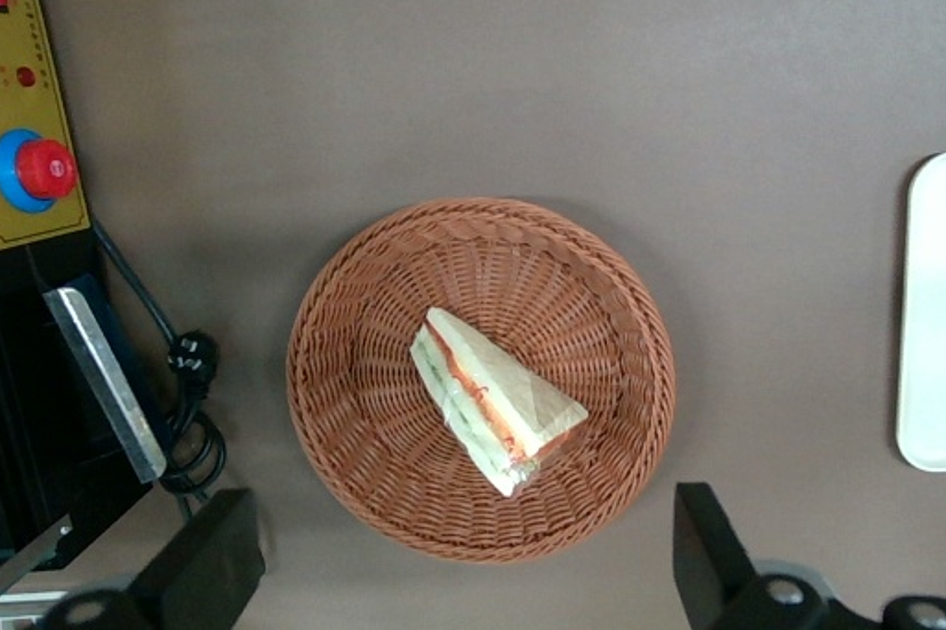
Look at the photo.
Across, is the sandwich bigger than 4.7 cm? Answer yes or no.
Yes.
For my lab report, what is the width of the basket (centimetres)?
29.0 cm.
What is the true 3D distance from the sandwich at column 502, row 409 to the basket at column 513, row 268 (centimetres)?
11.9 cm.
